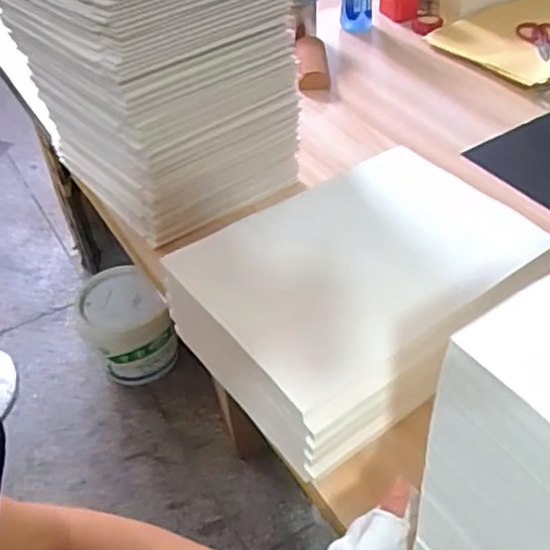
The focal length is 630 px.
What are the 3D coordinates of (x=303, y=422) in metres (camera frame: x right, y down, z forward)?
(0.026, 0.131, 0.553)

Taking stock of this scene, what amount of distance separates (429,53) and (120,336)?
3.213 ft

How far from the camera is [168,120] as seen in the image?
786mm

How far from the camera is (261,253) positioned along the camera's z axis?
702mm

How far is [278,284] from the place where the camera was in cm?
67.0

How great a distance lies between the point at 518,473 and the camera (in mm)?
302

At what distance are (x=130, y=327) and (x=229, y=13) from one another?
99.8 cm

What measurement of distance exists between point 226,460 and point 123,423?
0.939 ft

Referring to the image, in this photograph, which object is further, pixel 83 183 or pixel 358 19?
pixel 358 19

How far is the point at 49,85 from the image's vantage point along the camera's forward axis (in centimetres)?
88.8

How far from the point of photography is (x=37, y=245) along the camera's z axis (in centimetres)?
207.8

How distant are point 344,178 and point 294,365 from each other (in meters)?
0.294

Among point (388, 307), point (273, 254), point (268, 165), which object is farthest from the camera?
point (268, 165)

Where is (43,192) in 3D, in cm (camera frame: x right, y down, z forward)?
(-77.5, -27.5, 220.6)

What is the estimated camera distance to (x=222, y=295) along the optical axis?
65.1 cm

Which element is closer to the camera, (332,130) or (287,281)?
(287,281)

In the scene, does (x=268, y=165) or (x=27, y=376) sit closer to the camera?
(x=268, y=165)

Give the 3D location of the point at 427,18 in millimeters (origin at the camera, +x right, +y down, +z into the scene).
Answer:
(326, -545, 1336)

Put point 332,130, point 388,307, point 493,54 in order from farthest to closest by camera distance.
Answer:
point 493,54, point 332,130, point 388,307

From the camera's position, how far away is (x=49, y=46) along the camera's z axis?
803 mm

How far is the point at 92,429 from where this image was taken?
5.256 feet

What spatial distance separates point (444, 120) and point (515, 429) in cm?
91.3

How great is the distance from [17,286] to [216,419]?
802 millimetres
